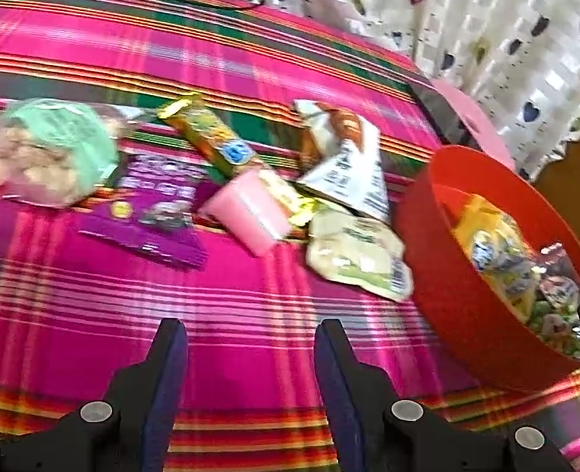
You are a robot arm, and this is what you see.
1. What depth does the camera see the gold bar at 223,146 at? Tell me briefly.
I'd say 27.1 centimeters.
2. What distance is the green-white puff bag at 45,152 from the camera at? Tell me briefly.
Its depth is about 17.6 centimeters.
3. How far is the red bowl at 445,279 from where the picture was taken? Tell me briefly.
Roughly 25.1 centimeters.
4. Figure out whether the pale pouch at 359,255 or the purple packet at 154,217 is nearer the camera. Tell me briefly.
I'd say the purple packet.
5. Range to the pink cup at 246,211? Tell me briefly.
Estimated at 22.6 centimeters.
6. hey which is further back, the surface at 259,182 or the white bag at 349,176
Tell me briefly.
The white bag at 349,176, by depth.
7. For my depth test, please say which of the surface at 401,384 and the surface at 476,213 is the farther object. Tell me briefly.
The surface at 476,213 is more distant.
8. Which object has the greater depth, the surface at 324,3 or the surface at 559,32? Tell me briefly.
The surface at 559,32 is the more distant one.
